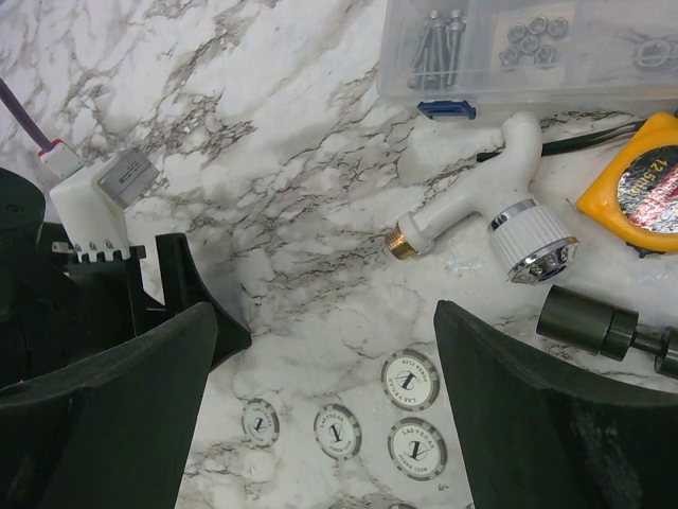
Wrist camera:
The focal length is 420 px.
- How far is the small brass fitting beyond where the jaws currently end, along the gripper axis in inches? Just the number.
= 3.4
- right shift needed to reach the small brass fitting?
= Yes
